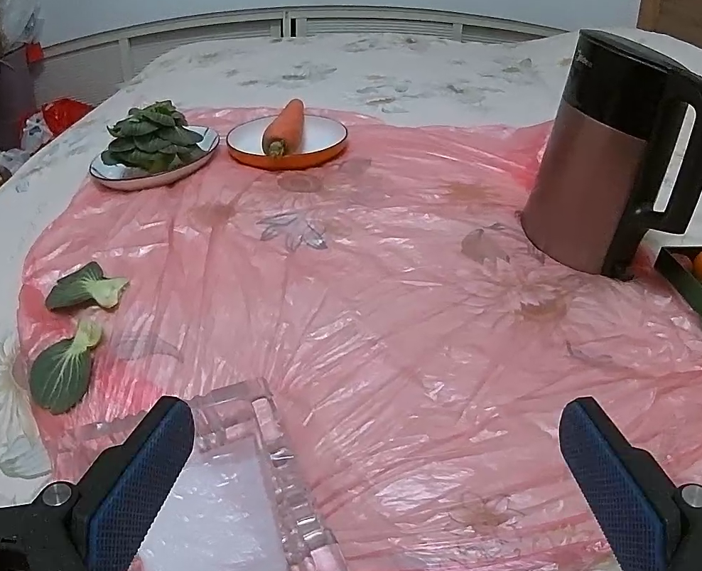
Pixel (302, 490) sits 216 mm from the camera.
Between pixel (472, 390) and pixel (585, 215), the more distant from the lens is pixel (585, 215).
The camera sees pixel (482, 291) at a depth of 356 mm.
